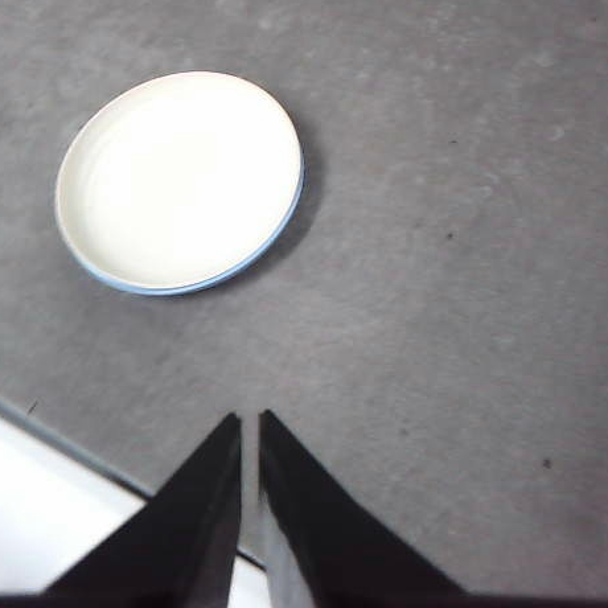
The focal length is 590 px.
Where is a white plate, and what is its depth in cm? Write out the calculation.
Location: (179, 177)
Endpoints: (57, 225), (300, 144)
Span in the image = sqrt((300 - 57)^2 + (225 - 144)^2) = 256 px
Actual span ≈ 20.5 cm
Depth = focal length * actual span / span in the image = 590 * 20.5 / 256 = 47.2 cm
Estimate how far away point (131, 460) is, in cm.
40.9
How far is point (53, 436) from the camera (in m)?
0.43
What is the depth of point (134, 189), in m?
0.51
